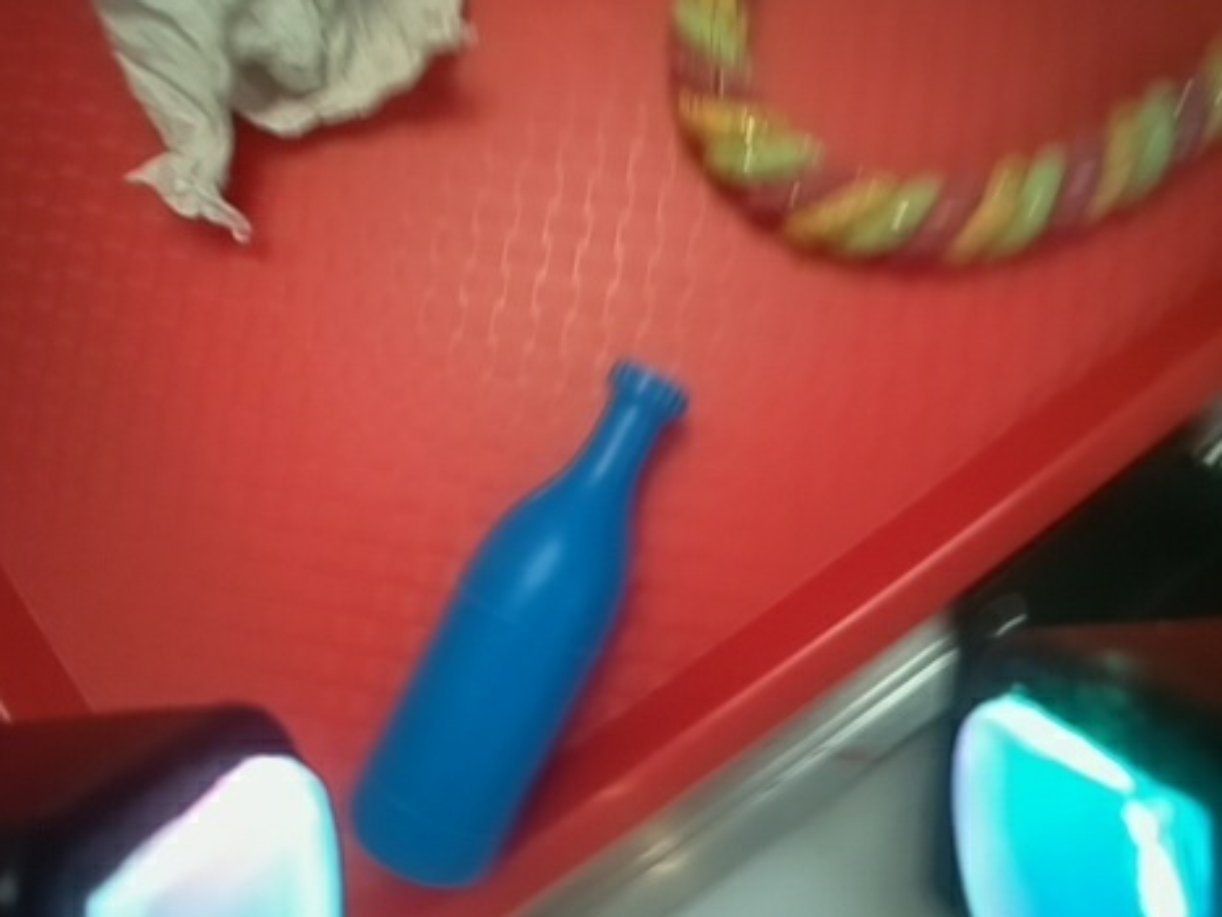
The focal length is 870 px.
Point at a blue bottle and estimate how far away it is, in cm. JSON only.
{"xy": [471, 735], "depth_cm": 16.0}
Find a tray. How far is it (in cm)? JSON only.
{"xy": [181, 466], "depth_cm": 20.0}
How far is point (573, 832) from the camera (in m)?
0.170
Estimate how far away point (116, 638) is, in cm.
19.7
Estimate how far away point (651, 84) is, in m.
0.204
